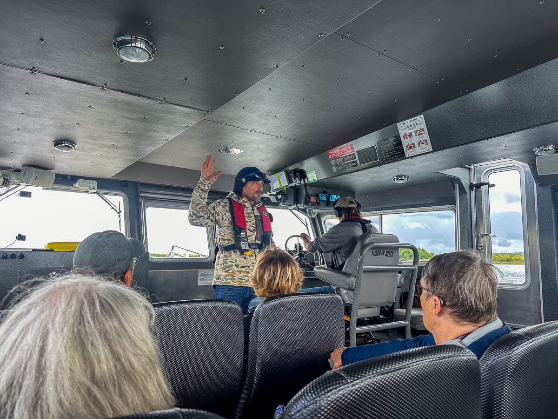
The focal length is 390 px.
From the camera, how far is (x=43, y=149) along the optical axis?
4.04 meters

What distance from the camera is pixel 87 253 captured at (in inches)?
67.4

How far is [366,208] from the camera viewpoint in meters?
6.08

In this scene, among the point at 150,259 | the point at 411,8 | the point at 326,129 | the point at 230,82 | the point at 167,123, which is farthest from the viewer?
the point at 150,259

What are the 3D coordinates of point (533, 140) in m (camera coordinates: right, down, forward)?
(2.15, -0.58, 3.28)

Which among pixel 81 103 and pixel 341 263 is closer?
pixel 81 103

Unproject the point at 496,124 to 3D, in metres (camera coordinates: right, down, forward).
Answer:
(1.74, -0.68, 3.09)

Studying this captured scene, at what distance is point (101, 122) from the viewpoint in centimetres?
329

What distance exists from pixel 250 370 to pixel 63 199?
179 inches

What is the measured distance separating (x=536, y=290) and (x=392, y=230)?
6.64 feet

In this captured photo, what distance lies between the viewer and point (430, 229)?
5.27 metres

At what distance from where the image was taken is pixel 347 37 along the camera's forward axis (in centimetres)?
233

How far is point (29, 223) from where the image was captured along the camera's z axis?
4777 millimetres

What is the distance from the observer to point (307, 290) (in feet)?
13.9

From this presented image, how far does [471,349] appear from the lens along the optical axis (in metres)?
1.34

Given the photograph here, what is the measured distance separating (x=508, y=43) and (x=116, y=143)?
134 inches

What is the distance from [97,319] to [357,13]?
1.74m

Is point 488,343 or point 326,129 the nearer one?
point 488,343

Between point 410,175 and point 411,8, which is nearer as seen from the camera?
point 411,8

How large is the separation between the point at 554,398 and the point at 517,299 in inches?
154

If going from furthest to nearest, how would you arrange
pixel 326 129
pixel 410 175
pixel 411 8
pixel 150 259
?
pixel 150 259
pixel 410 175
pixel 326 129
pixel 411 8

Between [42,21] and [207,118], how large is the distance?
1892 millimetres

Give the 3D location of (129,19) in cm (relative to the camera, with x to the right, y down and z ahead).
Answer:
(-72, -91, 186)
